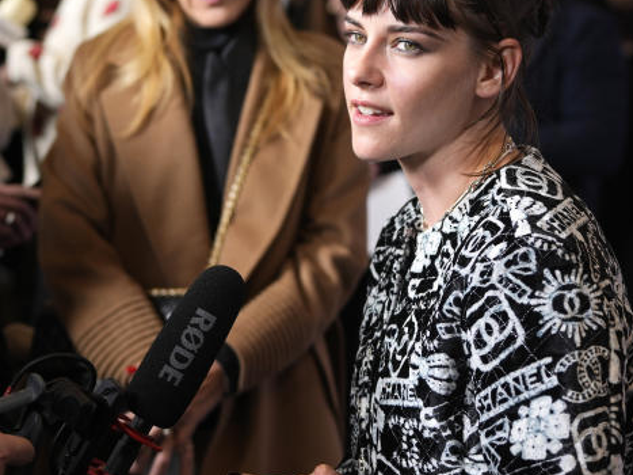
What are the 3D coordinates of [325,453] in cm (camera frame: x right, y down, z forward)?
(2, 39, 223)

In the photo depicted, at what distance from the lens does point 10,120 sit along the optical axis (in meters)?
2.99

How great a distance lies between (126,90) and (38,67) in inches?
46.7

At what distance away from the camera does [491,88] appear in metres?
1.34

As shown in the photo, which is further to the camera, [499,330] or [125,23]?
[125,23]

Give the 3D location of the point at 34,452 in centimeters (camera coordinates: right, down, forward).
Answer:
(-29, 22, 125)

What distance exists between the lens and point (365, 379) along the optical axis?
4.60 ft

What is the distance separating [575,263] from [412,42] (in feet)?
1.03

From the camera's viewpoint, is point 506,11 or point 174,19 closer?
point 506,11

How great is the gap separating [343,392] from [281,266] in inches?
20.0

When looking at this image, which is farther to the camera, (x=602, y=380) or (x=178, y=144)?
(x=178, y=144)

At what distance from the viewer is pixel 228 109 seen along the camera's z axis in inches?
87.7

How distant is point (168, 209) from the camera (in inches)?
85.5

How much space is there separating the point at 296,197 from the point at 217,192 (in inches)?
6.0

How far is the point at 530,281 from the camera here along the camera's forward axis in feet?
3.85

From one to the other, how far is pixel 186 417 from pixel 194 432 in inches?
6.7

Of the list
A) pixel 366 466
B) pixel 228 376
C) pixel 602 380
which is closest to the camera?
pixel 602 380

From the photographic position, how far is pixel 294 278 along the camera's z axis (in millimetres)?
2156

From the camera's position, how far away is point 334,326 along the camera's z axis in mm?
2471

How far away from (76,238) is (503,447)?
1165mm

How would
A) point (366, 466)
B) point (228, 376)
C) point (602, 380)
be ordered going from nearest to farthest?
point (602, 380)
point (366, 466)
point (228, 376)

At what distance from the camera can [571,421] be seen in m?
1.13

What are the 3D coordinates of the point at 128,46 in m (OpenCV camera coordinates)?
(-0.36, -0.36, 2.29)
